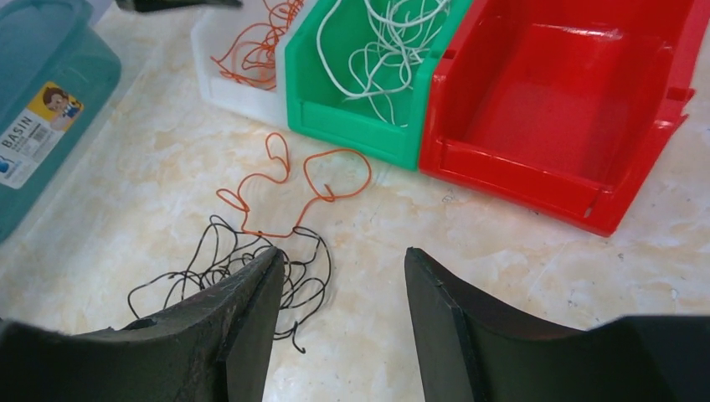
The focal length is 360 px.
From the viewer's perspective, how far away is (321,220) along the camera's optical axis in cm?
29.6

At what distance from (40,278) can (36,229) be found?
0.073m

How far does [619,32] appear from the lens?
26.6 centimetres

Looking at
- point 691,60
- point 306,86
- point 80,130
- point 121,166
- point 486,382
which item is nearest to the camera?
point 486,382

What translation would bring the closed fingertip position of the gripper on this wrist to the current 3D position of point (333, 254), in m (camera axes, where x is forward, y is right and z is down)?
(0.131, -0.013, 0.019)

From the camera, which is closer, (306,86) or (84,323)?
(306,86)

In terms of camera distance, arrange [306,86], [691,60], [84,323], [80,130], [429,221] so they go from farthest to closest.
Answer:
[80,130], [84,323], [306,86], [429,221], [691,60]

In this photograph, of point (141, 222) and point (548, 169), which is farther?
point (141, 222)

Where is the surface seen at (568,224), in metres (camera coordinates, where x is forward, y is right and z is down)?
(0.232, 0.138, 0.014)

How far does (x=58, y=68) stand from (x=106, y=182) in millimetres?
143

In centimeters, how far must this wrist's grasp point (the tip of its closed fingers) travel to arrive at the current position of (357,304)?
12.1

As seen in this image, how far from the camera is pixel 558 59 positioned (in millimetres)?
279

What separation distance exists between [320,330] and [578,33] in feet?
0.991

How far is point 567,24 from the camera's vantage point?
28.4 centimetres

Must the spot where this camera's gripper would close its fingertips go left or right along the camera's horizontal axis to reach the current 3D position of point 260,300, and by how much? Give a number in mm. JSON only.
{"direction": "left", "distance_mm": 25}

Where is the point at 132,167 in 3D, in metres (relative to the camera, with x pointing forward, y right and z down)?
(0.408, -0.253, -0.041)

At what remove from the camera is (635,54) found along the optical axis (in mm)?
258

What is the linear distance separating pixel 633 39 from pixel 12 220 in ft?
2.126

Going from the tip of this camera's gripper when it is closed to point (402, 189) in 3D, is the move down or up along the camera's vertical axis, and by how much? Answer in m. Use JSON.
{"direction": "up", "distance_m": 0.031}

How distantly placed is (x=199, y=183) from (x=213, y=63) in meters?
0.118

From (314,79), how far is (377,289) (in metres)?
0.174

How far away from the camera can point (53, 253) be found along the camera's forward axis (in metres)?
0.396

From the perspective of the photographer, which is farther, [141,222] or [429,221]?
[141,222]

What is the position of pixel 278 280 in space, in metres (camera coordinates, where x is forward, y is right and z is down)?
(0.138, -0.029, 0.029)

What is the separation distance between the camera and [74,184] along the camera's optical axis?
433mm

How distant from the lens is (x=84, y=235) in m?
0.390

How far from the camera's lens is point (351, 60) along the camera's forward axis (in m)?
0.303
